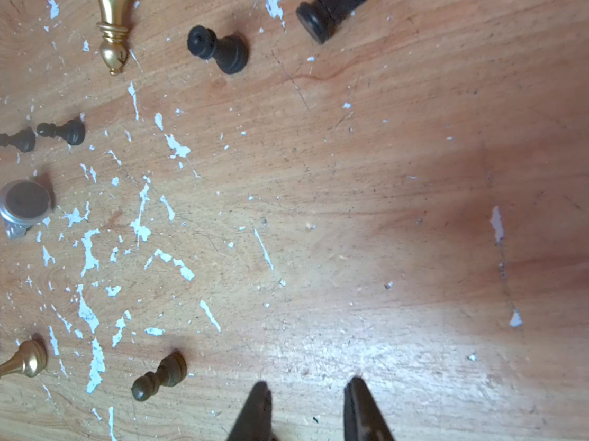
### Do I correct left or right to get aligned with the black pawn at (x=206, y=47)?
left

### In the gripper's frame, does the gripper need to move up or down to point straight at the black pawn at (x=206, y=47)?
up

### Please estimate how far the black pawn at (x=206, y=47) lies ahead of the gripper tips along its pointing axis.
10.4 cm

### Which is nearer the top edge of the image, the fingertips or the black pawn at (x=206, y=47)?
the black pawn at (x=206, y=47)

